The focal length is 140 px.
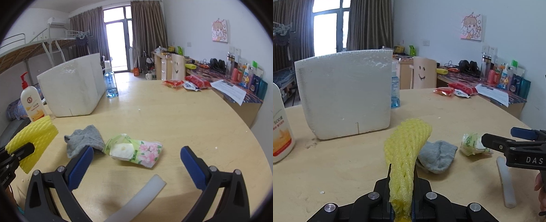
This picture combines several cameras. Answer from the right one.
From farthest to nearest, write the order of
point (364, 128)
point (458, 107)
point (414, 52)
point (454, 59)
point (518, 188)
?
point (414, 52) → point (454, 59) → point (458, 107) → point (364, 128) → point (518, 188)

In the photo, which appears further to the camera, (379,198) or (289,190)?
(289,190)

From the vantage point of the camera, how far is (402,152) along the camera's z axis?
0.096 metres

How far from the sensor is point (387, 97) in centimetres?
26.8

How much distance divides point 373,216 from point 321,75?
21.8 cm

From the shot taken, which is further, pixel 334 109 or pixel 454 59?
pixel 454 59

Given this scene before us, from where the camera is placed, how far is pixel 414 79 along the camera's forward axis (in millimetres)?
1265

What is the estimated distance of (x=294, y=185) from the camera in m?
0.138

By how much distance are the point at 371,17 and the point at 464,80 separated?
3.156 metres

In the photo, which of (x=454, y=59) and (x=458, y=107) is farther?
(x=454, y=59)

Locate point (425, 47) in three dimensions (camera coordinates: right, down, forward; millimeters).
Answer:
(261, -996, 2074)

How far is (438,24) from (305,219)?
213.4 cm

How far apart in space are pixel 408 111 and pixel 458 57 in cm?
138.4

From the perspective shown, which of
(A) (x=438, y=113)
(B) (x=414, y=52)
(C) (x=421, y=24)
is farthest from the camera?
(B) (x=414, y=52)

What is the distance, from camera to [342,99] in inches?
8.99

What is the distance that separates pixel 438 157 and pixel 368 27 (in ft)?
11.915

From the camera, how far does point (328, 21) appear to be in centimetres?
261.1

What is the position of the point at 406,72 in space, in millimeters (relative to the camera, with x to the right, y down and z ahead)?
(-29, -472, 1696)

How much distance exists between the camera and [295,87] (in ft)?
7.256

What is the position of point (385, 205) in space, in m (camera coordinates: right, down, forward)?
(-0.013, 0.053, 0.067)

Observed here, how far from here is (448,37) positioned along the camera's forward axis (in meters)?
1.569

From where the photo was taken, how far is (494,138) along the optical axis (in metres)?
0.158

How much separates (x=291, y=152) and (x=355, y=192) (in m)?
0.168
